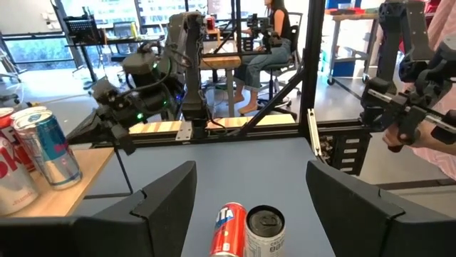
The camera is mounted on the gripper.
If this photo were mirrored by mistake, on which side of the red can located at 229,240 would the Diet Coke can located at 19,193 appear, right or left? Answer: right
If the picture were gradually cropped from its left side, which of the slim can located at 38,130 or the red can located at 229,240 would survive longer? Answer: the red can
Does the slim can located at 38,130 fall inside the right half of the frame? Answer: no
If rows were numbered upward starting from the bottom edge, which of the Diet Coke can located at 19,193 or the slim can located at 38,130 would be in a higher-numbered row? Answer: the slim can
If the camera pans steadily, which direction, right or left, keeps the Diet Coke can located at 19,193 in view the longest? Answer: left
